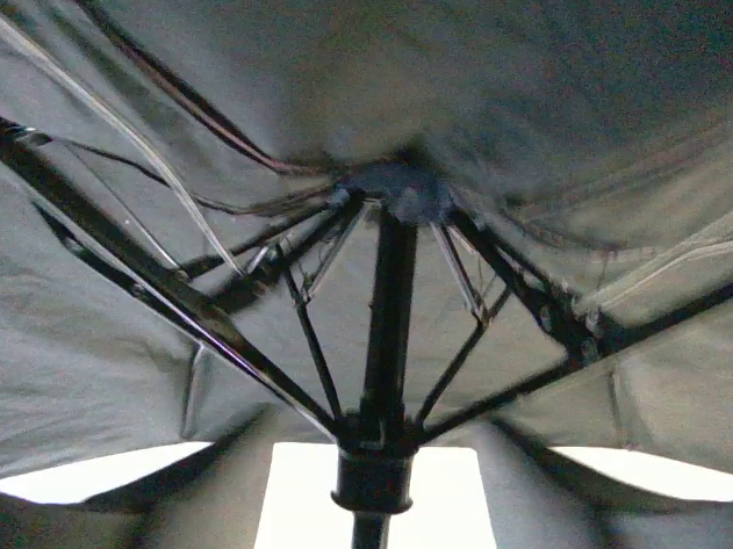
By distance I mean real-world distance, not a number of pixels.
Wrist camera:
how far between point (199, 522) and point (289, 168)
Round it.
7 centimetres
What is the depth value of point (169, 503)? Round it.
8 centimetres
Quick one: depth of point (289, 168)? Round it.
11 centimetres
Point (199, 522) is less than 4 centimetres from camera, true? Reply YES or NO.
NO
